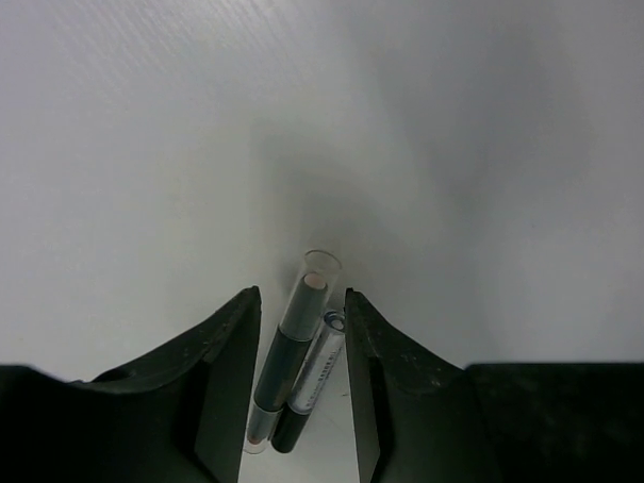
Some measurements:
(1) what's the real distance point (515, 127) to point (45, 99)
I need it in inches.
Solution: Point (45, 99) lies at a distance from point (515, 127) of about 6.5 inches.
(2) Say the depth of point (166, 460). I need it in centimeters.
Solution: Looking through the camera, point (166, 460) is about 6.3 centimeters away.
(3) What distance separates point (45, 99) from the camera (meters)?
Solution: The range from the camera to point (45, 99) is 0.144 meters.
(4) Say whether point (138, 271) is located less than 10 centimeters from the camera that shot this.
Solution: no
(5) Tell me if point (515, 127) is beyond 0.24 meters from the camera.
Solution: no
